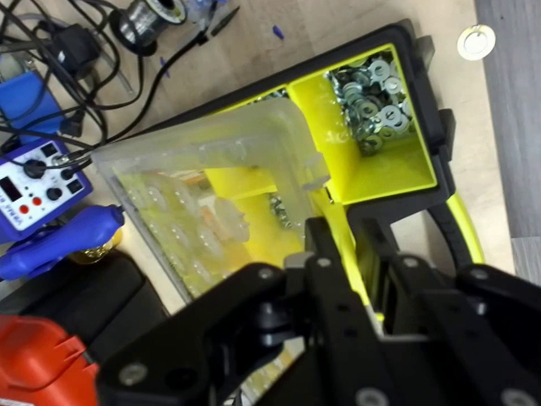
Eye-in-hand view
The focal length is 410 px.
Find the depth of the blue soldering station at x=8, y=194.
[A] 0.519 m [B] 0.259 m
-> [A] 0.519 m
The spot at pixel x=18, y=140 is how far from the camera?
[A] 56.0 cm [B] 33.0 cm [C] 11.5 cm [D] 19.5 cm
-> [A] 56.0 cm
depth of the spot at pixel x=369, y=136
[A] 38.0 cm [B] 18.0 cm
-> [A] 38.0 cm
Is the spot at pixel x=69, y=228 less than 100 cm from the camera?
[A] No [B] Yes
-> [B] Yes
